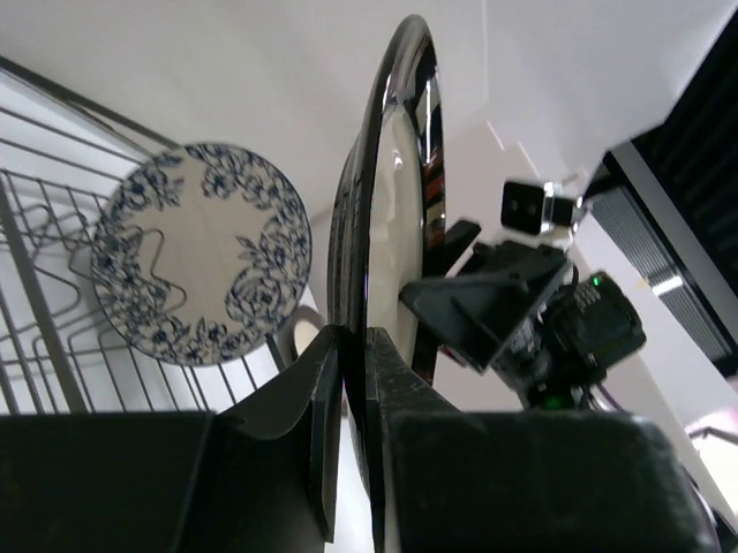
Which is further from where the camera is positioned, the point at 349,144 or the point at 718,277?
the point at 718,277

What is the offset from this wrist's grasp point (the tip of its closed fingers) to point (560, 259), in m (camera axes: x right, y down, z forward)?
(0.132, -0.032, 0.152)

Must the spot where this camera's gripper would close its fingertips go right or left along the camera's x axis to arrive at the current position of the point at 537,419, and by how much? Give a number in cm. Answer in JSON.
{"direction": "right", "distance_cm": 1.8}

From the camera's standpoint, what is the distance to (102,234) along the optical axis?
41.1 cm

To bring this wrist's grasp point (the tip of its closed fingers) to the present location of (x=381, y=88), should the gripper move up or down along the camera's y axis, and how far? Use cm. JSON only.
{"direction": "up", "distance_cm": 8.7}

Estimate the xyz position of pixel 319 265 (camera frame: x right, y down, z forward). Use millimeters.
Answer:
(-124, -42, 1078)

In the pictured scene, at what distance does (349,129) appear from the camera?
2.777ft

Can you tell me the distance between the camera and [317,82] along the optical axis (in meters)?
0.70

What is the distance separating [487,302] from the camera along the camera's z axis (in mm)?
288

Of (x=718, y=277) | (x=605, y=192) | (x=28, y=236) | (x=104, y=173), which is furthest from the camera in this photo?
(x=605, y=192)

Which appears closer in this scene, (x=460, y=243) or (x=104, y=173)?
(x=460, y=243)

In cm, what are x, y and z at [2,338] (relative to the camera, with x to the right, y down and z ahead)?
(-27.7, 4.1, 33.4)

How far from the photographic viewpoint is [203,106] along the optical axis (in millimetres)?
648

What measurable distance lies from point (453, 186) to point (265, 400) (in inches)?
37.63

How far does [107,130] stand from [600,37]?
3.250ft

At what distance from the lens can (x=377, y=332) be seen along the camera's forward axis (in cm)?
13.3

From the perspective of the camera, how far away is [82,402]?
0.815ft

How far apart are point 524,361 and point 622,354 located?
0.273 feet

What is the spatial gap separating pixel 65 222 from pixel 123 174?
151 mm

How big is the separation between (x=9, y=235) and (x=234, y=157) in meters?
0.20

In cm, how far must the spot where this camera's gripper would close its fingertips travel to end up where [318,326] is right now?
76.6

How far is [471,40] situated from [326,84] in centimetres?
28.0

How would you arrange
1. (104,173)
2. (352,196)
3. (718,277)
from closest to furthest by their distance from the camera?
(352,196), (104,173), (718,277)

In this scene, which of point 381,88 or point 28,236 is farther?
point 28,236

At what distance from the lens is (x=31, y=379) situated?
0.34 m

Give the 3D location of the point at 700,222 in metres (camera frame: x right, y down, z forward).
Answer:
(1.934, -0.355, 2.629)

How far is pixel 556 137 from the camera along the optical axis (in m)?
1.33
